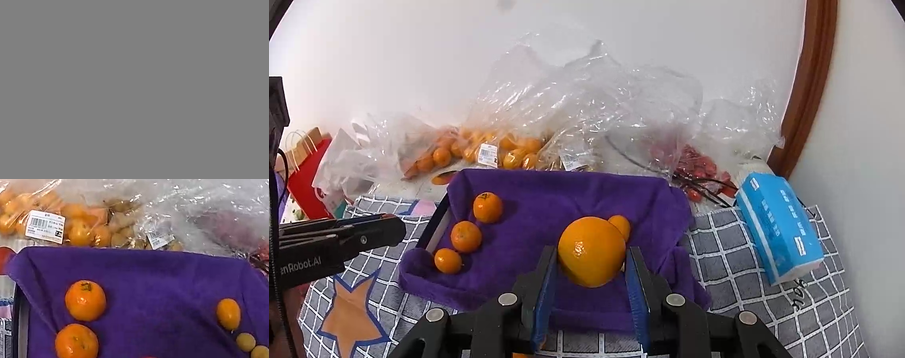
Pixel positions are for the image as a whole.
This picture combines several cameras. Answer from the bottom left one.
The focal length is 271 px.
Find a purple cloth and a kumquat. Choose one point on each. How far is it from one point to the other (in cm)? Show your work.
Purple cloth: pixel (161, 284), depth ≈ 34.9 cm
Kumquat: pixel (228, 313), depth ≈ 32.6 cm
Difference in the image plane ≈ 9.0 cm
Depth difference = 34.9 - 32.6 = 2.3 cm
Straight-line distance = √(difference in the image plane² + depth difference²) = √(9.0² + 2.3²) = 9.3 cm
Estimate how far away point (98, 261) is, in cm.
32.0
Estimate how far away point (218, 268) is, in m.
0.376
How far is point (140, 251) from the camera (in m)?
0.337
